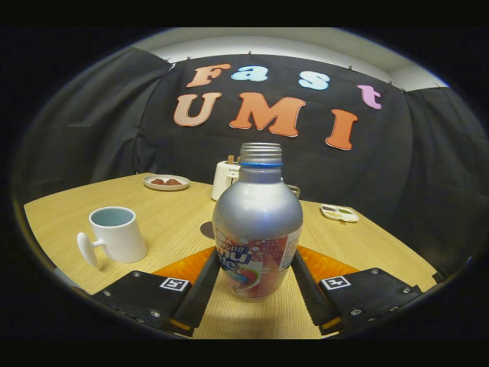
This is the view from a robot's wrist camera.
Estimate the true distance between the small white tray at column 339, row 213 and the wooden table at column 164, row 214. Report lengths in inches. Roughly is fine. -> Approximately 26 in.
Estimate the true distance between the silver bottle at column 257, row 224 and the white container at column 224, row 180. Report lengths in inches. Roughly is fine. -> Approximately 20 in.
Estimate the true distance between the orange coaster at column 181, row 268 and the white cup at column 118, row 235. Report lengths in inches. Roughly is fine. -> Approximately 6 in.
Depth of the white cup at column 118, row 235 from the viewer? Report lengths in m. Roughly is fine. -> Estimated at 0.16 m.
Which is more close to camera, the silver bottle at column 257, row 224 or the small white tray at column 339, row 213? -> The silver bottle is the nearer one.
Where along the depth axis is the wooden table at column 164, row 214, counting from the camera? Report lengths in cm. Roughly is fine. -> Approximately 40 cm.
